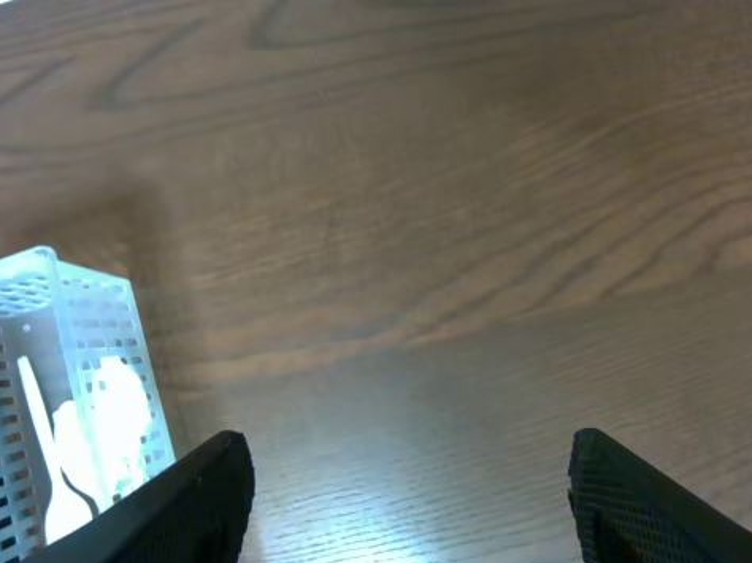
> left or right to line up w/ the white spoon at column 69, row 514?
Left
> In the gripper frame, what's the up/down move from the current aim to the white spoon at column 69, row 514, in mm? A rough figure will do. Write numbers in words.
Down two hundred thirty-six millimetres
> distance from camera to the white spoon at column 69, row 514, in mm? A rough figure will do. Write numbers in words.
Three hundred seventy-one millimetres
